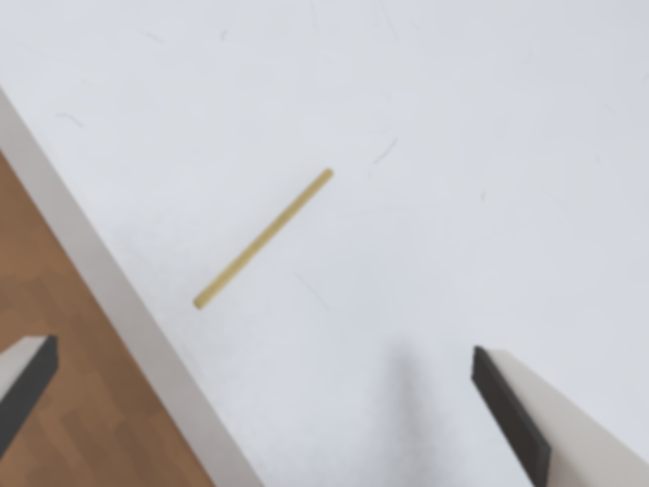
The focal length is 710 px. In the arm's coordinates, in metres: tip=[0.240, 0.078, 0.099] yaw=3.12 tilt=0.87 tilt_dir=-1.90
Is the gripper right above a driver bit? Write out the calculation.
Driver bit: at (261, 239)
Where the gripper would land if it went straight down: (218, 399)
Error right in the picture ~ 0.008 m
Error up in the picture ~ 0.044 m
Picture right, in the arm's axes = (cos(yaw), sin(yaw)) = (cos(3.12), sin(3.12)) = (-1.000, 0.022)
Picture up, in the arm's axes = (-sin(yaw), cos(yaw)) = (-0.022, -1.000)
Move = error right * picture right + error up * picture up = 0.008 * (-1.000, 0.022) + 0.044 * (-0.022, -1.000) = (-0.009, -0.044) m
Target = tip + move = (0.240, 0.078) + (-0.009, -0.044) = (0.231, 0.034) m
Distance to move = sqrt((-0.009)**2 + (-0.044)**2) = 0.045 m
Lined up (within 0.02 m)? 0.045 >= 0.02, so no
